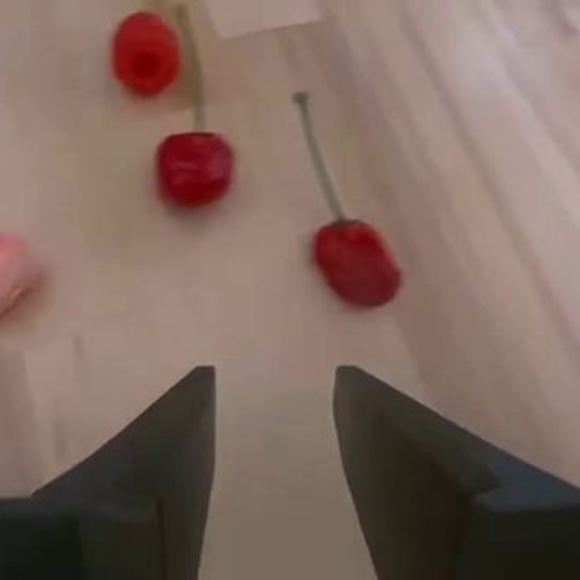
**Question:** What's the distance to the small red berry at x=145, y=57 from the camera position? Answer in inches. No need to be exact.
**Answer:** 6

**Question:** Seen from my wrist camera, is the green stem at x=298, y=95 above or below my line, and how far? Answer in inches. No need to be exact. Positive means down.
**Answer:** -2

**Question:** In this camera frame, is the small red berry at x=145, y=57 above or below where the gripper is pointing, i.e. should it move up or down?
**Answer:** up

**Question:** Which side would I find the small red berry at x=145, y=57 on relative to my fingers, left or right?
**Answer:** left

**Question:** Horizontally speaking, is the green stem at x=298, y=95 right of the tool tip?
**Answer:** yes

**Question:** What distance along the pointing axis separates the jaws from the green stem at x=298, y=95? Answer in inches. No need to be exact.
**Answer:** 4

